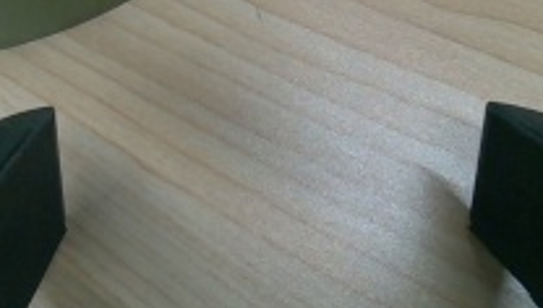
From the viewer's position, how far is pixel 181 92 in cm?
11.6

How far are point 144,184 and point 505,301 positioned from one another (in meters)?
0.067

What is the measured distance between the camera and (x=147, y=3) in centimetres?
12.5

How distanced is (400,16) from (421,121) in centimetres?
2.6

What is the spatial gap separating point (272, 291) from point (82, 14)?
0.228 ft

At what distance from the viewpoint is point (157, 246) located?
10.4cm

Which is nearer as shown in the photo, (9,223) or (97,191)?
(9,223)

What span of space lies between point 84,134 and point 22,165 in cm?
4.0

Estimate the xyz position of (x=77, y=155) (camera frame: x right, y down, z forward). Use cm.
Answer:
(-3.8, 0.0, 10.9)

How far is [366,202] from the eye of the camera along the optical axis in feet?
0.362

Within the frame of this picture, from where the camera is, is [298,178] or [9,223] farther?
[298,178]

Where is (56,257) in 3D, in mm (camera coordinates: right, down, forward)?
(-39, 19, 102)

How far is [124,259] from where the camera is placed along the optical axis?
102mm

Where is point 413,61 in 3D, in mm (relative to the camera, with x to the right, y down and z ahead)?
(30, -20, 124)

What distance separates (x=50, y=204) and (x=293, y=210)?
4.5 centimetres

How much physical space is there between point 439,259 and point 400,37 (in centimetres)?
4.8

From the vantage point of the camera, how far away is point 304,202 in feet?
0.359

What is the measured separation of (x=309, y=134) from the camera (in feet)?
0.377

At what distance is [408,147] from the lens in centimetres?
11.6

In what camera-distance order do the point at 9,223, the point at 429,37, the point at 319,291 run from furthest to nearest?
1. the point at 429,37
2. the point at 319,291
3. the point at 9,223

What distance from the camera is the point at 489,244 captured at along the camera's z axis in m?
0.102

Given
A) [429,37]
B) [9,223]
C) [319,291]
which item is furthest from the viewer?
[429,37]
